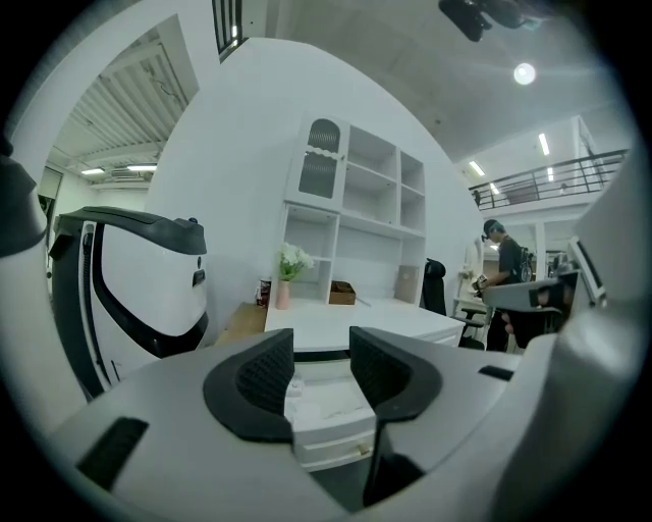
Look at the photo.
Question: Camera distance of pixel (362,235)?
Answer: About 108.4 centimeters

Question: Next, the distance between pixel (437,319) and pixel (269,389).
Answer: About 91.6 centimeters

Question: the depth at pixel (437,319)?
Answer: About 68.2 centimeters

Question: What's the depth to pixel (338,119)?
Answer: About 75.0 centimeters

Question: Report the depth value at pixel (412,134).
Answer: About 127.4 centimeters

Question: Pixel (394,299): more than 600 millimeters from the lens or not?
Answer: Yep

